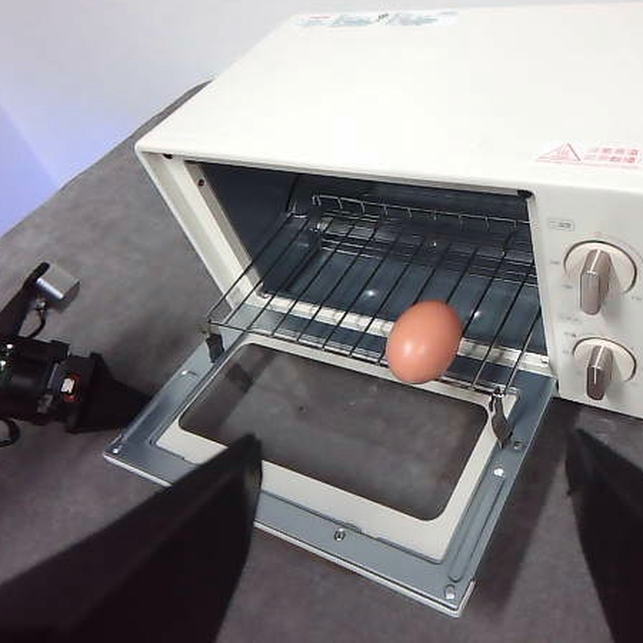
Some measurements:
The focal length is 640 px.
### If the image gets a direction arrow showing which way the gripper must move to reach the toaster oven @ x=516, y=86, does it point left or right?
right

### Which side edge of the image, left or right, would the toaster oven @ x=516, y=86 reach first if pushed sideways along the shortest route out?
right

